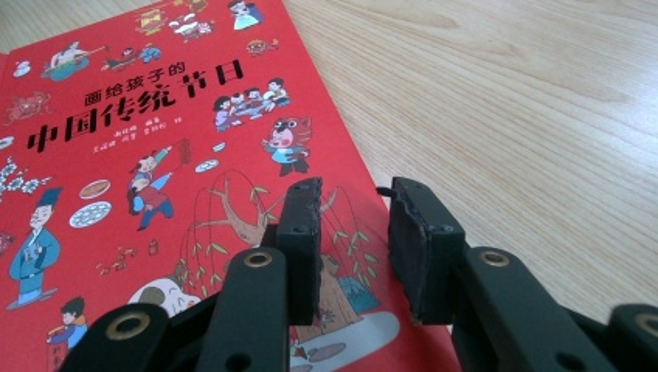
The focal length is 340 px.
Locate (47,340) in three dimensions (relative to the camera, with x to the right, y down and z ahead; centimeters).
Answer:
(-9.4, 5.2, 11.2)

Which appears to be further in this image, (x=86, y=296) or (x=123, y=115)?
(x=123, y=115)

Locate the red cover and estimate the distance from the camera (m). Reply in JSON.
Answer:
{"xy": [155, 155], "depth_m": 0.146}

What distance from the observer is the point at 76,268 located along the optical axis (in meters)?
0.124

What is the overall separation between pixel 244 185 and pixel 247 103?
44mm

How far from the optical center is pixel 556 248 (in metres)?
0.115

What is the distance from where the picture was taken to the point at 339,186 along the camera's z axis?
12.7 centimetres

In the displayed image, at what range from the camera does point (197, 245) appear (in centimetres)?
12.2

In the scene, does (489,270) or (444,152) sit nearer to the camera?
(489,270)

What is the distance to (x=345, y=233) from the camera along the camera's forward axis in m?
0.117

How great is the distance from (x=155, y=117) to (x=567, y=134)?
0.181 meters

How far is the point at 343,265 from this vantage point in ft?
0.366

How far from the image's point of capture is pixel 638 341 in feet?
0.168

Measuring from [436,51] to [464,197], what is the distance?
8.4 cm

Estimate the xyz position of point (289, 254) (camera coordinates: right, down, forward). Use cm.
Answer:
(-0.8, 1.5, 7.1)

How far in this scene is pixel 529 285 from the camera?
0.060 meters

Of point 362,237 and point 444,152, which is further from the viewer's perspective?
point 444,152

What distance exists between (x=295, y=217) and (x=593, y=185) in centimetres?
11.7
